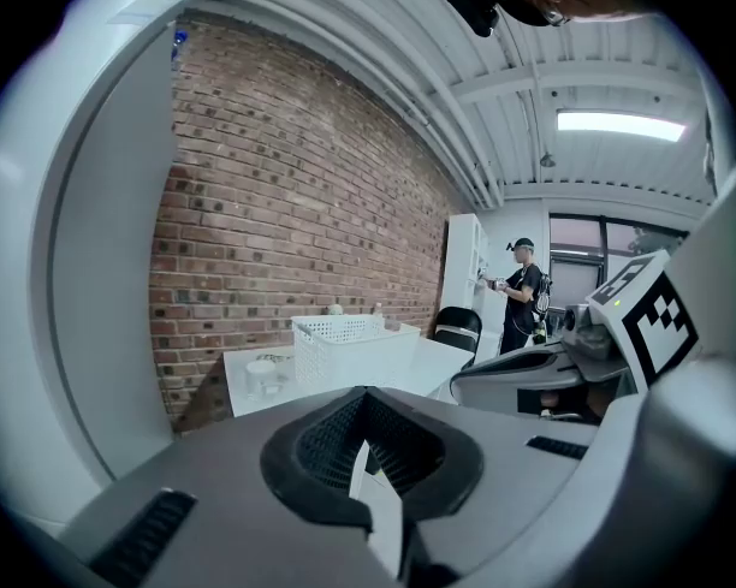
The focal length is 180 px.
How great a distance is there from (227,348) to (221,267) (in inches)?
13.09

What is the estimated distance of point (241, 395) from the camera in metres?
0.398

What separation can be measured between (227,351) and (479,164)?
2.725m

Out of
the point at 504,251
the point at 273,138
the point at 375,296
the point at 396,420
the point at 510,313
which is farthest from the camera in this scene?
the point at 504,251

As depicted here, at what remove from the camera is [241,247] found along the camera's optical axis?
0.629 m

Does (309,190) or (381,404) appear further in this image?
(309,190)

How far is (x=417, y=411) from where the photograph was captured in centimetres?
7.1

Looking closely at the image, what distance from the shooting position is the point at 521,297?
1.380 m

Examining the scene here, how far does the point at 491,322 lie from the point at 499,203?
1768 millimetres

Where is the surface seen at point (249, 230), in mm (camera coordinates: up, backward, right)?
(264, -642, -480)

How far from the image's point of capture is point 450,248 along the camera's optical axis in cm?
175.2

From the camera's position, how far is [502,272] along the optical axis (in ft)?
7.716

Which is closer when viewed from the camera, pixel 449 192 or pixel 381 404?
pixel 381 404

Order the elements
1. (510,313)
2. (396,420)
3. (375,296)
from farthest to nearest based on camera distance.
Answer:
1. (510,313)
2. (375,296)
3. (396,420)

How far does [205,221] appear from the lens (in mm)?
517

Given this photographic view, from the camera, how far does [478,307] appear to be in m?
2.435

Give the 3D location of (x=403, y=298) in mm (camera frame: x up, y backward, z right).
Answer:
(-38, -1432, 283)

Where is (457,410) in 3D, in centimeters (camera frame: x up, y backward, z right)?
(-5.3, -6.9, 4.1)

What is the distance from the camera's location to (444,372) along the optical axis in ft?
2.445

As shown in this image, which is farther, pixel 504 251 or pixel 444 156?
pixel 504 251

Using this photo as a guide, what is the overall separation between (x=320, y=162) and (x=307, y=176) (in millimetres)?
117

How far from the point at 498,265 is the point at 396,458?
10.069 feet

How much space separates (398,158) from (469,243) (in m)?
1.026
